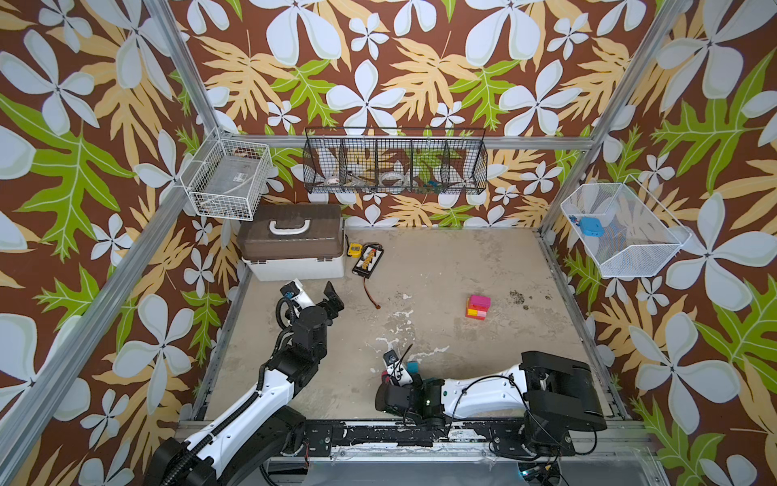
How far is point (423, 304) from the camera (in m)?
1.012
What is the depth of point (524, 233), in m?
1.243
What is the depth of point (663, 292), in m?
0.723
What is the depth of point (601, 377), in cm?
88.7
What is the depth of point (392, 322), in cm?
97.0
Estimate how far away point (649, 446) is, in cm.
76.0
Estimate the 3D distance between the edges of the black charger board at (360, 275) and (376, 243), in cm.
14.9
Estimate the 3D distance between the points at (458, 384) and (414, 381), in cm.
21.8
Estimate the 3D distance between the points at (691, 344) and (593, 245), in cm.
38.0
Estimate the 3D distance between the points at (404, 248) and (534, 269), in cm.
49.5
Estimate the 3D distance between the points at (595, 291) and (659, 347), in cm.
26.2
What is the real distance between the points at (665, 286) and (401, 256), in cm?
75.4
